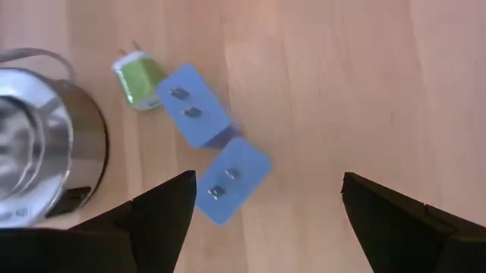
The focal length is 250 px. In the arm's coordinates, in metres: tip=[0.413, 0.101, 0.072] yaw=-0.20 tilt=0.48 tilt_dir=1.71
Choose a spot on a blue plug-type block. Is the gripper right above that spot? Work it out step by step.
Blue plug-type block: at (233, 177)
Spot straight below the gripper: (277, 174)
Gap right in the image ≈ -0.023 m
Gap up in the image ≈ 0.001 m
Image right, in the arm's axes = (cos(yaw), sin(yaw)) = (cos(-0.20), sin(-0.20)) = (0.980, -0.199)
Image up, in the arm's axes = (-sin(yaw), cos(yaw)) = (0.199, 0.980)
Move = gap right × image right + gap up × image up = -0.023 × (0.980, -0.199) + 0.001 × (0.199, 0.980) = (-0.022, 0.006) m
Goal = tip + move = (0.413, 0.101) + (-0.022, 0.006) = (0.391, 0.107) m
Length of the move = √((-0.022)² + 0.006²) = 0.023 m
Lined up (within 0.02 m)? 0.023 ≥ 0.02, so no
